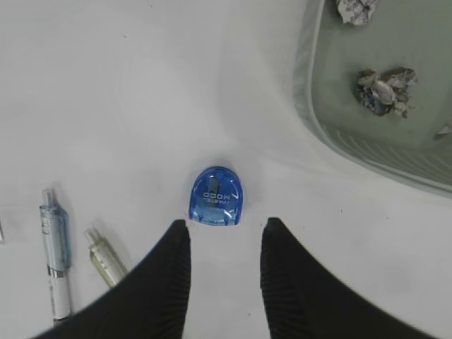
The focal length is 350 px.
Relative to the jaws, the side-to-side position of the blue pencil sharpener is 0.3 cm to the left.
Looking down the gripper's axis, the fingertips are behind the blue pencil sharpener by 10.6 cm.
